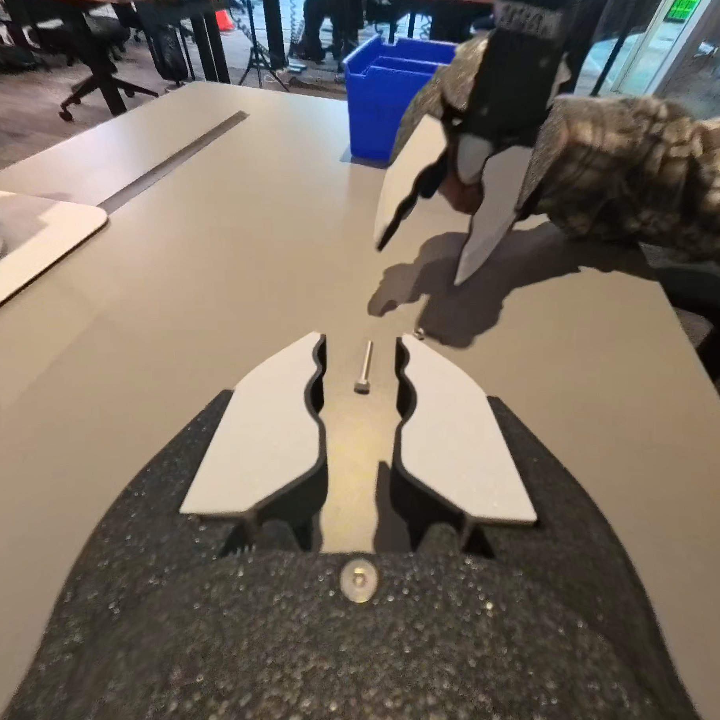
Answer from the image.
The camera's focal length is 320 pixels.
* **the bolt @ (365, 364)-to-worktop @ (189, 269) depth gap (mm):** 63
* **the surface at (284, 344) distance to camera (mm):** 250
* **camera proximity the surface at (55, 250) vs the surface at (68, 38):** surface at (55, 250)
* **the surface at (67, 41) depth estimate (mm):** 2030
* **the surface at (453, 182) camera depth (mm):** 264
* **range to the surface at (279, 49) (mm):** 3294
* **distance camera to the surface at (664, 242) (mm):** 319
